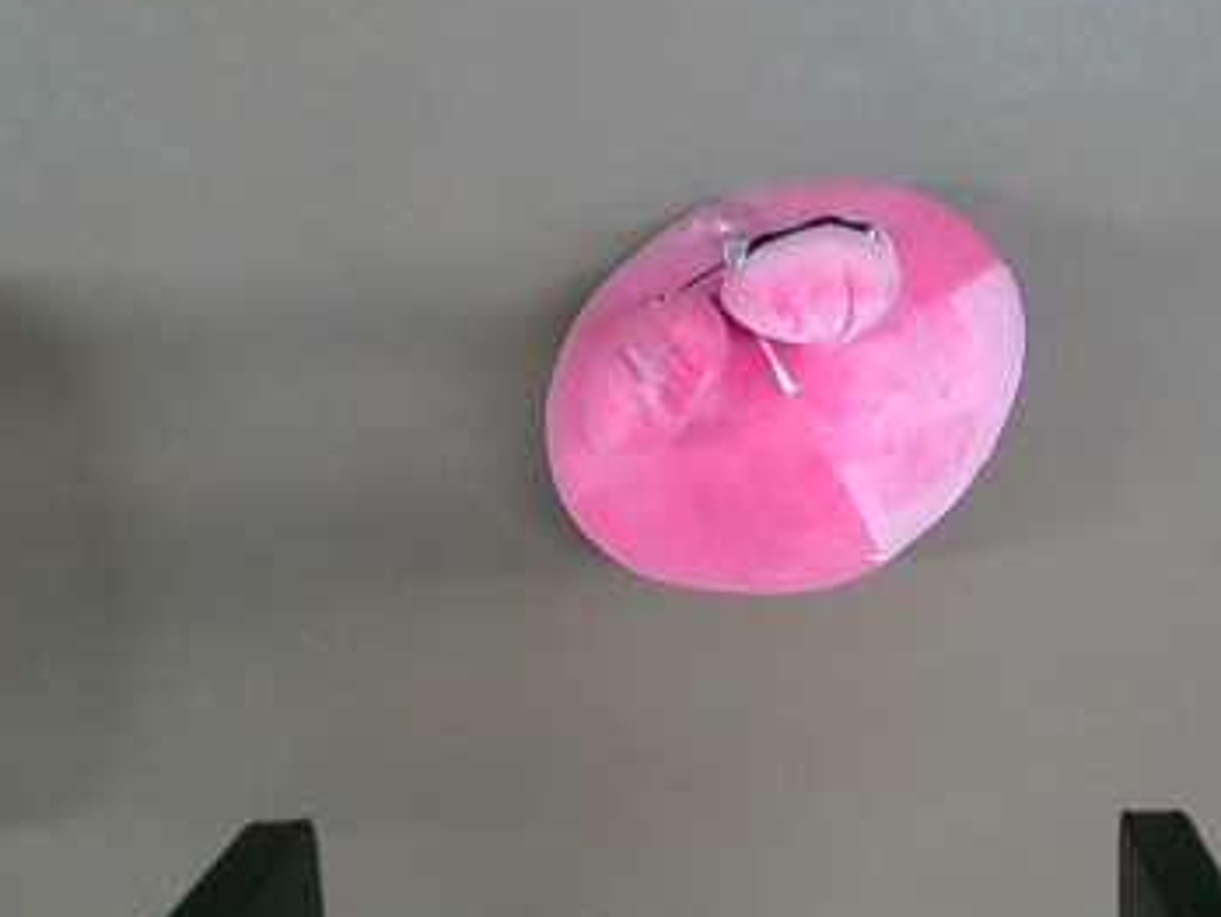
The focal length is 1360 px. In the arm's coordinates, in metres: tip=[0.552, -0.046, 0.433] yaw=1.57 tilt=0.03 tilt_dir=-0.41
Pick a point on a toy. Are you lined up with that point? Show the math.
Toy: pixel (785, 386)
Spot straight below the gripper: (783, 405)
Error right in the picture ~ 0.000 m
Error up in the picture ~ 0.006 m
Picture right, in the arm's axes = (cos(yaw), sin(yaw)) = (cos(1.57), sin(1.57)) = (0.001, 1.000)
Picture up, in the arm's axes = (-sin(yaw), cos(yaw)) = (-1.000, 0.001)
Move = error right * picture right + error up * picture up = 0.000 * (0.001, 1.000) + 0.006 * (-1.000, 0.001) = (-0.006, 0.000) m
New position = tip + move = (0.552, -0.046) + (-0.006, 0.000) = (0.546, -0.046) m
Length of the move = sqrt((-0.006)**2 + 0.000**2) = 0.006 m
Lined up (within 0.02 m)? 0.006 < 0.02, so yes
